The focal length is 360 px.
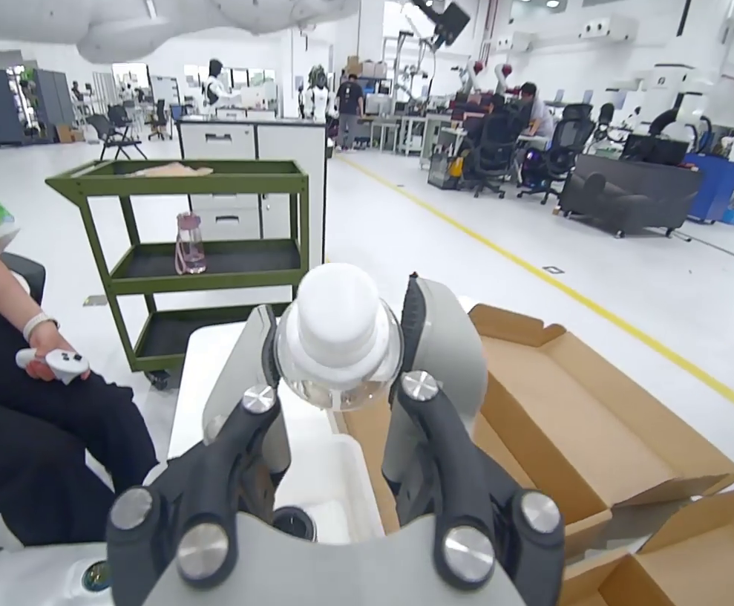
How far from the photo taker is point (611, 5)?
4.325m

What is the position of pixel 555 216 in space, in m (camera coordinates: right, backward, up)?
(1.690, -3.222, 0.782)

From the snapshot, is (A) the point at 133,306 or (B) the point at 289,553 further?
(A) the point at 133,306

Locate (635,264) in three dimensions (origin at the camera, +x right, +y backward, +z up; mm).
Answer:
(1776, -2340, 254)

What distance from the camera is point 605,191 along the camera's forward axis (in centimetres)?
274.5

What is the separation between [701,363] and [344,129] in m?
5.227

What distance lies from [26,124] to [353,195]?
4845mm

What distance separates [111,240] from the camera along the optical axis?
2371 mm

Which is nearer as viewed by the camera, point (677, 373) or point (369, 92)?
point (677, 373)

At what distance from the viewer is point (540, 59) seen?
203.43 inches

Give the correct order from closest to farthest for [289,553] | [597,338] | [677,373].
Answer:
[289,553]
[677,373]
[597,338]

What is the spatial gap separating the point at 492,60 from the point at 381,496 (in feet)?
21.375

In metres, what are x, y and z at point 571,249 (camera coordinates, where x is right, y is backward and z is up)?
(1.442, -2.536, 0.383)

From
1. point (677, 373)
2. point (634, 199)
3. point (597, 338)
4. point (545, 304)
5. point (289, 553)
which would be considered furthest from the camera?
point (634, 199)

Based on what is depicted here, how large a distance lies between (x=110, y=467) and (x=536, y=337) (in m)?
0.878

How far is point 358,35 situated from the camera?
17.866 feet

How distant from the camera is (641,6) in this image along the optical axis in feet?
13.332

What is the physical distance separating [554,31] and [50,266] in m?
6.610

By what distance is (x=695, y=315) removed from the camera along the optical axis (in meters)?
1.809

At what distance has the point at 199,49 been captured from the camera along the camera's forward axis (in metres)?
4.894

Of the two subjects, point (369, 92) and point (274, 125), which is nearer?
point (274, 125)

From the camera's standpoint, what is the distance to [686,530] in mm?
304

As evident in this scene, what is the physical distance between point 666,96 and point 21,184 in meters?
5.869
